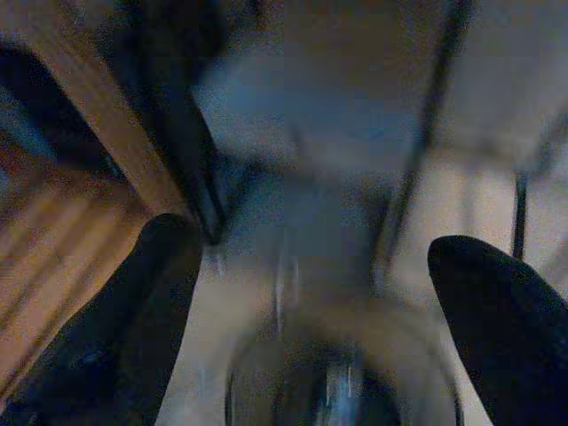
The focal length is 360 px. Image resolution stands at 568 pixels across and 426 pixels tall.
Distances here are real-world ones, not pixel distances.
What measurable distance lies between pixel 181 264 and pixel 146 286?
0.018 m

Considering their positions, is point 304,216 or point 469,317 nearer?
point 469,317

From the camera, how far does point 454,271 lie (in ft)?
0.289

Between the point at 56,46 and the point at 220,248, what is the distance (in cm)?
52.9

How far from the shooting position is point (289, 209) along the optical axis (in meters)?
0.859

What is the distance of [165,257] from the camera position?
7.9 cm

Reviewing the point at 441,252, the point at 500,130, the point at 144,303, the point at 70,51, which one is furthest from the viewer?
the point at 500,130

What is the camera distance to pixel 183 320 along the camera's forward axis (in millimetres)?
88

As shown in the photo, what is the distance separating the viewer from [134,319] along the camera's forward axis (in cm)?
6.2

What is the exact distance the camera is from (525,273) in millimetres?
73

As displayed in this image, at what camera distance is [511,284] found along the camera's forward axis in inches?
2.78

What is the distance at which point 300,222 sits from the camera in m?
0.842

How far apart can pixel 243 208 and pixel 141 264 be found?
77.7 centimetres

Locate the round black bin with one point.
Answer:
[342,372]

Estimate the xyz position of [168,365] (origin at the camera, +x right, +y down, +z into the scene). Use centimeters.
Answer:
(-2.5, 3.2, 7.5)

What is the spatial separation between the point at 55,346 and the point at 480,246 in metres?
0.091

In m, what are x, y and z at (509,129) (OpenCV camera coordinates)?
(0.508, -0.191, 0.820)

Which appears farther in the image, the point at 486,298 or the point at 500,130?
the point at 500,130
